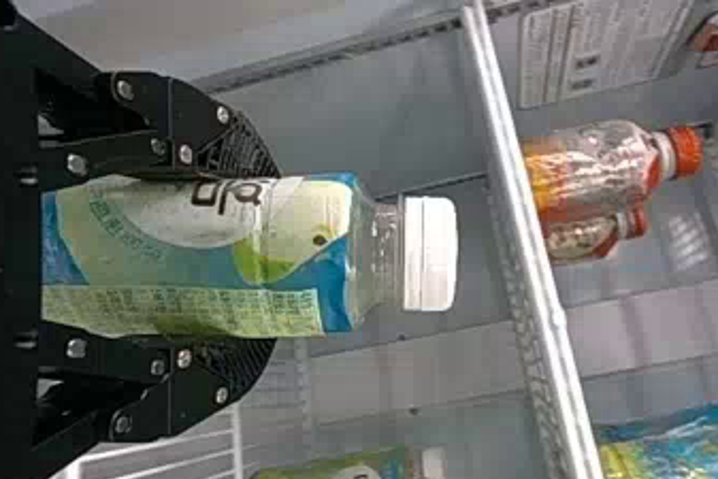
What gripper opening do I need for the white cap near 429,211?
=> Approx. 1.8 cm.
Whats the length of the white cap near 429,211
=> Approx. 3.9 cm.
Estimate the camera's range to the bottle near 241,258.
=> Approx. 14.1 cm.
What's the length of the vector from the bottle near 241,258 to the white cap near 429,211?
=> Approx. 6.2 cm.
